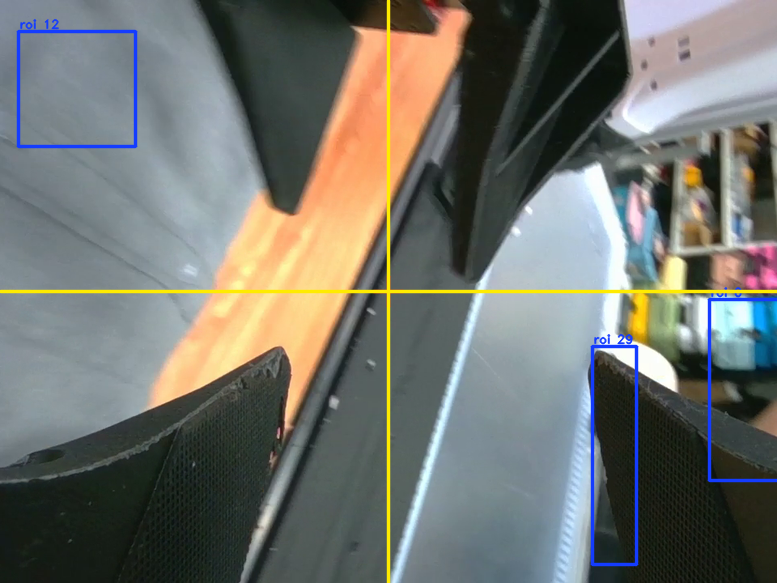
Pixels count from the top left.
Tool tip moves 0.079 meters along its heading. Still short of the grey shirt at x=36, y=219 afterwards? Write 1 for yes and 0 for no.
0
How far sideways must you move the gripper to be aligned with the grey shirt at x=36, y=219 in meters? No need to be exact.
0.15 meters left
